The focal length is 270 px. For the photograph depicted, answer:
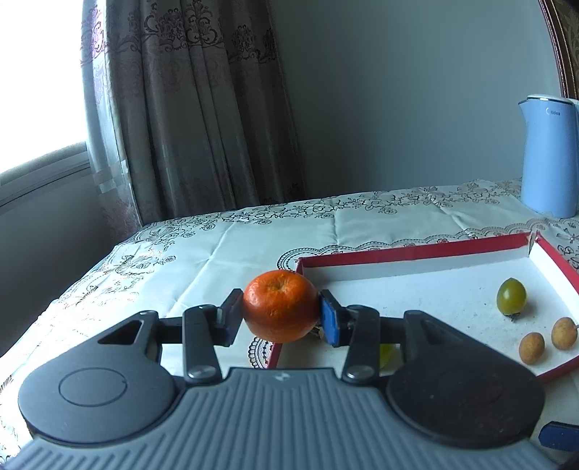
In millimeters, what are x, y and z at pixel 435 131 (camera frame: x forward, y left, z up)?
(937, -638, 407)

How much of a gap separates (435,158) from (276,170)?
713 millimetres

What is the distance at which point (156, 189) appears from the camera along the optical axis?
2.307 ft

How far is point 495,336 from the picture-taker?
171mm

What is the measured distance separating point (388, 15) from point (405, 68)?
260 mm

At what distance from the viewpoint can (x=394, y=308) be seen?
24.2 cm

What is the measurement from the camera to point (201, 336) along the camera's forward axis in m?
0.079

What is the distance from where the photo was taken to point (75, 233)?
25.38 inches

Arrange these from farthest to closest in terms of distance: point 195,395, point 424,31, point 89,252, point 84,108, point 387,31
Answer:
point 387,31, point 424,31, point 89,252, point 84,108, point 195,395

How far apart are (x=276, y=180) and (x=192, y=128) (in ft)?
1.677

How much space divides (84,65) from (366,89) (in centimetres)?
106.9

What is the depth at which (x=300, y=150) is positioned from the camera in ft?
4.204

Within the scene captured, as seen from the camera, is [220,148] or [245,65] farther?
[245,65]

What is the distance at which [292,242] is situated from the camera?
42.4 cm

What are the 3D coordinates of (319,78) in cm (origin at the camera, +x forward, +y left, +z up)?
(108.0, -17.0, 68.3)

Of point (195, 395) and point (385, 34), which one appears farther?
point (385, 34)

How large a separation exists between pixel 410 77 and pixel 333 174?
22.97 inches

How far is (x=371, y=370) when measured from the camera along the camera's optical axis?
6.0 centimetres

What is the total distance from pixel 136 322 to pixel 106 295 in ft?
1.184

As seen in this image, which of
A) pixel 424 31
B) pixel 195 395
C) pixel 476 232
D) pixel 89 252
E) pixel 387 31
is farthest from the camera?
pixel 387 31

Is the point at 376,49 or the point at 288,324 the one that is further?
the point at 376,49

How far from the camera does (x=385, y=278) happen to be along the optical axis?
289 mm

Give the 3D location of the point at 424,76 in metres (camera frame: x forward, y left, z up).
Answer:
(0.863, -0.586, 0.628)
